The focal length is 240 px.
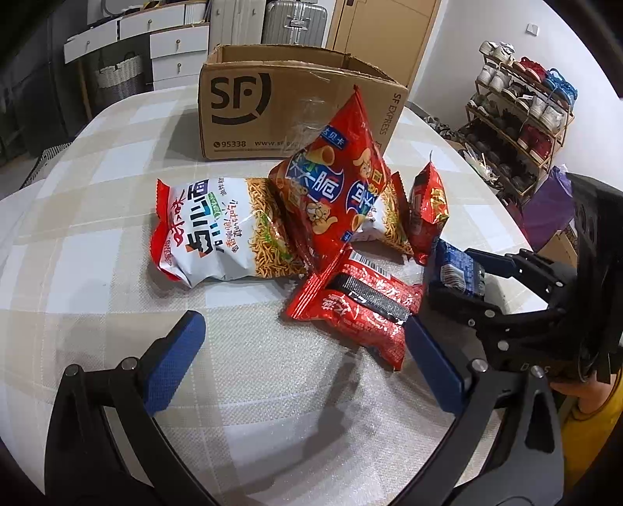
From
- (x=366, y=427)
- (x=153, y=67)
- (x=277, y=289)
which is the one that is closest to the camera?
(x=366, y=427)

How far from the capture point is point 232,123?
0.545ft

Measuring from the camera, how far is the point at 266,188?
139 millimetres

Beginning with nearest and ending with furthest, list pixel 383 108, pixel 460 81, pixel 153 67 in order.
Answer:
pixel 383 108, pixel 153 67, pixel 460 81

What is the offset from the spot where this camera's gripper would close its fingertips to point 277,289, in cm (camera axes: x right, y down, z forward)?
(-1.6, -1.0, 0.8)

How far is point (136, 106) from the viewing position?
0.915 ft

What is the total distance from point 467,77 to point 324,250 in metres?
2.377

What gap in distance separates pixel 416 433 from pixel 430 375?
63 mm

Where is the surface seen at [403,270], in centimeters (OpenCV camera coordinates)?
(7.0, 1.8, 16.3)

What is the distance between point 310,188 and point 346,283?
0.055m

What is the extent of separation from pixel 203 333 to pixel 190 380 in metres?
0.031

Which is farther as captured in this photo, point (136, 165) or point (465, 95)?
point (465, 95)

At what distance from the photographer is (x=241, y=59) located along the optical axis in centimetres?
22.7

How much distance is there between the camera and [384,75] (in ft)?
0.652

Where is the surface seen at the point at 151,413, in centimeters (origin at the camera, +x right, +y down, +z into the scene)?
(-4.8, 5.1, 4.8)

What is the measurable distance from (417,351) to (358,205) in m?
0.075

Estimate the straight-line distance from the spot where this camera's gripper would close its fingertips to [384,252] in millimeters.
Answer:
76

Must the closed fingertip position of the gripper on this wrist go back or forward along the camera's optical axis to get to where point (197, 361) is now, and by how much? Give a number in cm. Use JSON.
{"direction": "back", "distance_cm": 2.4}

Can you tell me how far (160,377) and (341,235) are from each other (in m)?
0.105

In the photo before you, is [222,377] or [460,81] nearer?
[222,377]

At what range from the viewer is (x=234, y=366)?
4.31 inches

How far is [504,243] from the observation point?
0.209 metres

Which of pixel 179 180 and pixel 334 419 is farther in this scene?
pixel 179 180

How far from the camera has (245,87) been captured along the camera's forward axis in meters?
0.143

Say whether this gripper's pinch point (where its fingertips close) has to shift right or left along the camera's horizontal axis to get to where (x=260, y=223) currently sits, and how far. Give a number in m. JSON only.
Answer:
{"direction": "left", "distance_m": 0.025}

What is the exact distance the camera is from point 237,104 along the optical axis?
15.3cm

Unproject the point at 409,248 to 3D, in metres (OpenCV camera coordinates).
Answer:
(0.076, 0.002, 0.166)
